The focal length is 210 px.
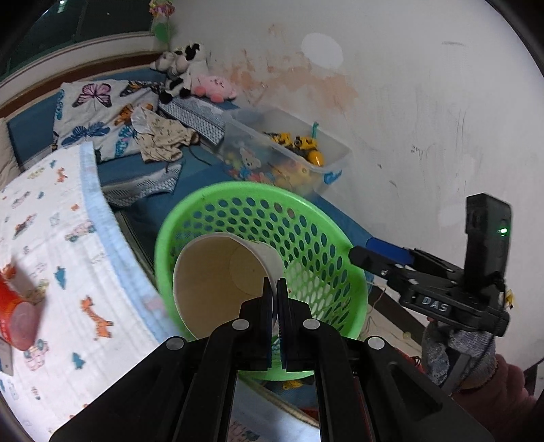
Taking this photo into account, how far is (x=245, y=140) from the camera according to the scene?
0.664 metres

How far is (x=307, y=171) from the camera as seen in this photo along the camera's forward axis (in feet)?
2.040

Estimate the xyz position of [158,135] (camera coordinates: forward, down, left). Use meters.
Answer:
(0.777, -0.435, 0.510)

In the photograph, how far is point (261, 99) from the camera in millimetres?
855

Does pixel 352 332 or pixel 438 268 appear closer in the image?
pixel 438 268

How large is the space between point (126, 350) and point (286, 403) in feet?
0.513

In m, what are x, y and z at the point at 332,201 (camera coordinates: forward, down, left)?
(0.905, -0.136, -0.275)

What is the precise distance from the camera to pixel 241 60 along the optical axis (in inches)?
30.80

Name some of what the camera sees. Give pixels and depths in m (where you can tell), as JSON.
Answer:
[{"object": "white paper cup", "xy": [218, 282], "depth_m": 0.160}, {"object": "patterned bed", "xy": [51, 238]}, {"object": "red printed cup", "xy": [17, 320]}]

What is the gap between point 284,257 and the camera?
1.295 feet

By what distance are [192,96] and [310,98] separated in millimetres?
603

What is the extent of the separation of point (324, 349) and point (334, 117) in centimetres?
85.0

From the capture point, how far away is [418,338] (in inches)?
36.36

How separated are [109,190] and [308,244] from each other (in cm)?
72.2

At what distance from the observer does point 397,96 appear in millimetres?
526

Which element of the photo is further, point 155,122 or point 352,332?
point 155,122

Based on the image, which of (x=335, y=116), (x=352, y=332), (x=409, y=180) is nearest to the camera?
(x=352, y=332)

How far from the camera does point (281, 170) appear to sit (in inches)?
25.62
